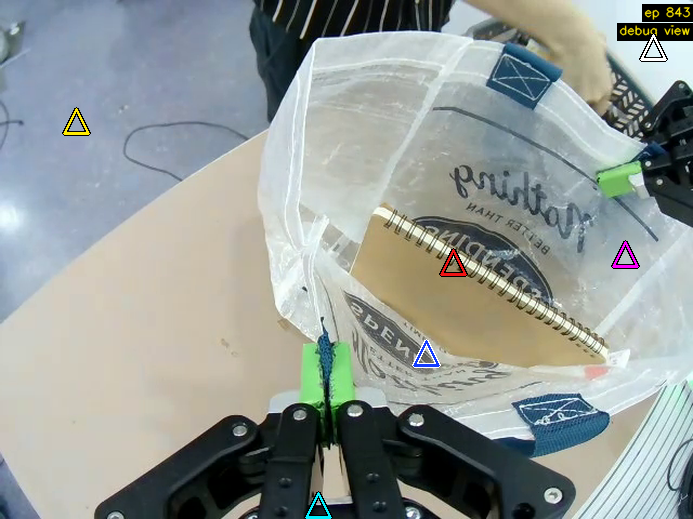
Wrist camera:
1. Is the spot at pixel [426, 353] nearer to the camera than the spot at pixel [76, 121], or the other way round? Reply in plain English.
Measured from the camera, the closer of the spot at pixel [76, 121] and the spot at pixel [426, 353] is the spot at pixel [426, 353].
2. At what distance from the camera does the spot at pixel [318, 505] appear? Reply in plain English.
Relative to the camera, the spot at pixel [318, 505] sits at a depth of 2.8 in.
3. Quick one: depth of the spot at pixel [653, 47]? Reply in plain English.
From the viewpoint of this photo, the spot at pixel [653, 47] is 22.6 in away.
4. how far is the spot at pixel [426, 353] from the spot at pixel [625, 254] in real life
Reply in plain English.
The distance from the spot at pixel [625, 254] to the spot at pixel [426, 353] is 7.5 in.
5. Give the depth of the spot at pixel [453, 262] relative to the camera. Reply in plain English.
The spot at pixel [453, 262] sits 9.4 in from the camera.
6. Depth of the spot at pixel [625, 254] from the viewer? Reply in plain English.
The z-distance from the camera to the spot at pixel [625, 254] is 10.6 in.
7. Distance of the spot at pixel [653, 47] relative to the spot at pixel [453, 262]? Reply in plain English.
The estimated distance from the spot at pixel [653, 47] to the spot at pixel [453, 262] is 33.4 in.
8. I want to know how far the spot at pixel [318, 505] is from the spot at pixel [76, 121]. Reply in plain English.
Measured point to point, the spot at pixel [318, 505] and the spot at pixel [76, 121] are 76.0 in apart.
